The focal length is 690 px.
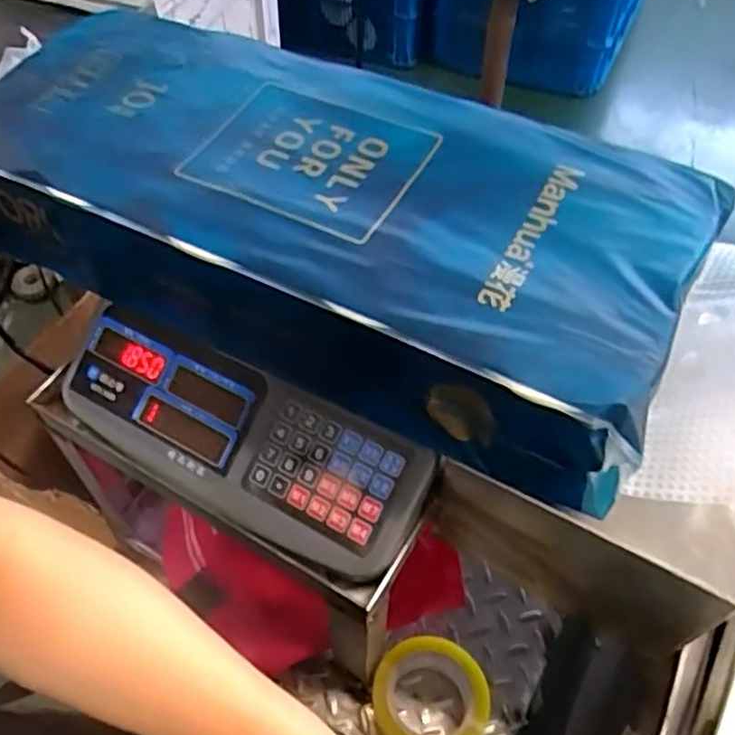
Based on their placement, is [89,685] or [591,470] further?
[591,470]

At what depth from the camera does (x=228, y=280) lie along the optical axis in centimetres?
45.0

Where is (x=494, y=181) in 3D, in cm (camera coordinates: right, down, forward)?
(8.3, -12.3, 47.3)

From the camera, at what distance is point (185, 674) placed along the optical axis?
0.321 m

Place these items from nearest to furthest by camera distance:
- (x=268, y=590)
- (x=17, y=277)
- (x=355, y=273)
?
(x=355, y=273) → (x=268, y=590) → (x=17, y=277)

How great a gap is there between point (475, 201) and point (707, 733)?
0.379 m

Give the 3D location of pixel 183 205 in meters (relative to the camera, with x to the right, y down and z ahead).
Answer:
(-0.124, -0.108, 0.463)

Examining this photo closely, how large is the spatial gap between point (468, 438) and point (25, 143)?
15.20 inches

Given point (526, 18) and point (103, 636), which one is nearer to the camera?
point (103, 636)

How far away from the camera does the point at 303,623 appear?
2.164 feet

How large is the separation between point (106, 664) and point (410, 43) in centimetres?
220.0

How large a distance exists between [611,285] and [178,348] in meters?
0.345

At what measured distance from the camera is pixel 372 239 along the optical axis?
1.455ft

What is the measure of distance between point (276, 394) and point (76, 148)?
0.230 metres

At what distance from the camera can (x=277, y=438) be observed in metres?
0.534

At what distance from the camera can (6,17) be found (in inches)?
27.82

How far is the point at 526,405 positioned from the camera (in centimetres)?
39.1

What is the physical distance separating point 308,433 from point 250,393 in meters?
0.062

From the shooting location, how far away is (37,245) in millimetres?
542

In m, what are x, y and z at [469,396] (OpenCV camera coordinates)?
(0.059, 0.017, 0.413)

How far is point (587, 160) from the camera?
18.85 inches

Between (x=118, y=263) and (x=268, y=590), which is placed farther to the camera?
(x=268, y=590)

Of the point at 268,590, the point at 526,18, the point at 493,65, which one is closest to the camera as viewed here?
the point at 268,590
